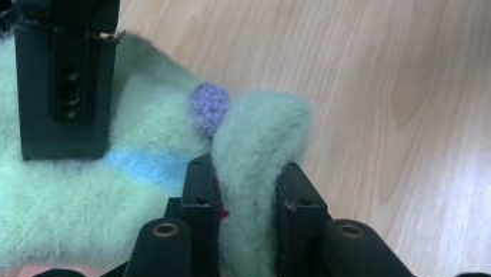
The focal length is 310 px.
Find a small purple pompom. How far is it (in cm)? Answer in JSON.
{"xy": [210, 99], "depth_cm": 9.5}
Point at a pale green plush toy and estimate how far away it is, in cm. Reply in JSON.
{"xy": [16, 212], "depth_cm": 10.6}
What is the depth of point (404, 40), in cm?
24.7
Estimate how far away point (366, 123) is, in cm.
23.2
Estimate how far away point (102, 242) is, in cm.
9.0
